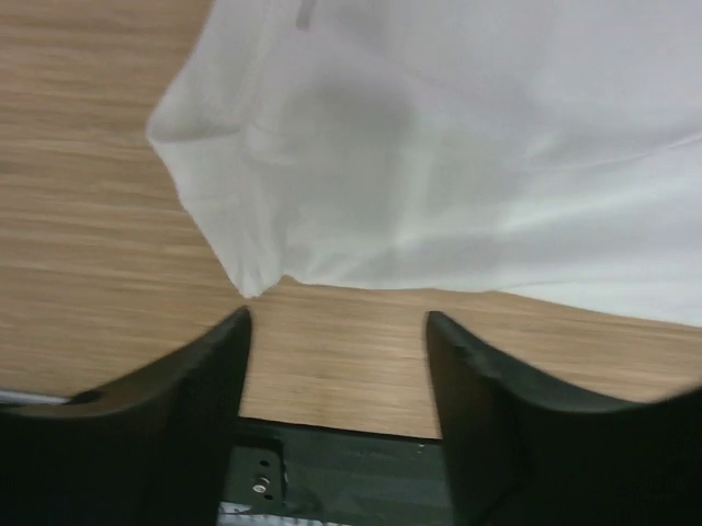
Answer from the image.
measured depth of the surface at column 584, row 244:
17.3 cm
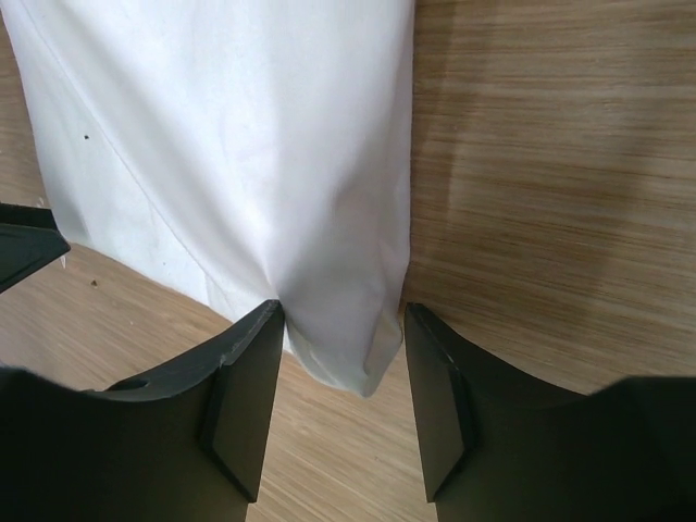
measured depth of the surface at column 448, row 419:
8.3 cm
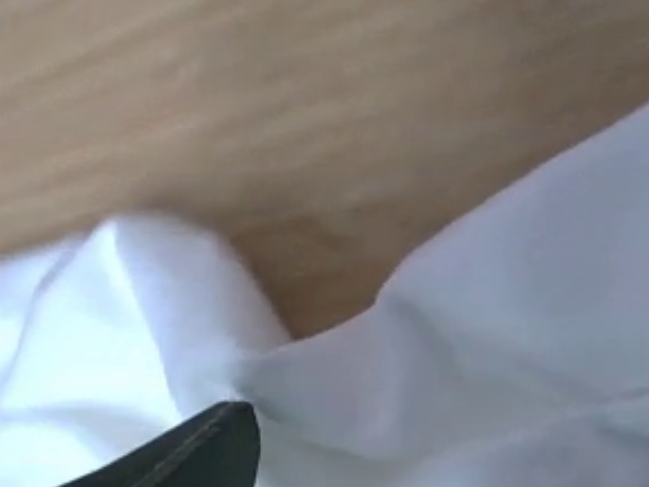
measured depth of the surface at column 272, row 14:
17.0 cm
